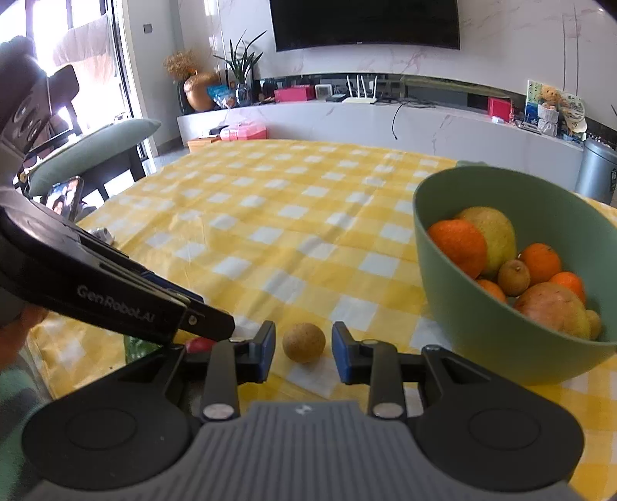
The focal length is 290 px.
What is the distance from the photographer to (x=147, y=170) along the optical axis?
7.108ft

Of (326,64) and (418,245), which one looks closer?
(418,245)

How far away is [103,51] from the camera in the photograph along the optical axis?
5.705ft

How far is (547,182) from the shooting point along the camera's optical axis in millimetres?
187

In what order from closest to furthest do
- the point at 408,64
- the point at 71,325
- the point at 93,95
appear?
1. the point at 71,325
2. the point at 408,64
3. the point at 93,95

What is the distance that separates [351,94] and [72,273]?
194.2cm

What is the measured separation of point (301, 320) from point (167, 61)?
2636 millimetres

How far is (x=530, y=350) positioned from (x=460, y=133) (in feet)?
5.21

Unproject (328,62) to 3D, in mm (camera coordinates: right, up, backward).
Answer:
(162, 1327, -1610)

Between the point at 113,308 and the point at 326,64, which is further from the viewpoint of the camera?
the point at 326,64

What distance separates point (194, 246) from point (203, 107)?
225.2 cm

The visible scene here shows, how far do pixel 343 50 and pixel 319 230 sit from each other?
1813 mm

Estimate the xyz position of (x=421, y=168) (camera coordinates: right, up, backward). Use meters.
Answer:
(0.181, 0.143, -0.409)

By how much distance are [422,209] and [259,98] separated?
222.8 cm

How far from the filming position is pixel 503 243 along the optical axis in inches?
6.84

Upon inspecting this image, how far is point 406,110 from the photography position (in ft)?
4.52

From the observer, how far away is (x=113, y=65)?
1888mm

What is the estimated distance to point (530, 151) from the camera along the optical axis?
3.676 ft

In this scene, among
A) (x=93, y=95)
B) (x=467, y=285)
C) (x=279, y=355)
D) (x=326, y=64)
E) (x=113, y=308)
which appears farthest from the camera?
(x=93, y=95)

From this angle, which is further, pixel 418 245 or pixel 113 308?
pixel 418 245

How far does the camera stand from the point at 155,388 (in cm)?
6.0

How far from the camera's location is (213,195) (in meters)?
0.40

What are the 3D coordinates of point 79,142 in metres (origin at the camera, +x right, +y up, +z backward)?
(-0.662, 0.347, -0.603)
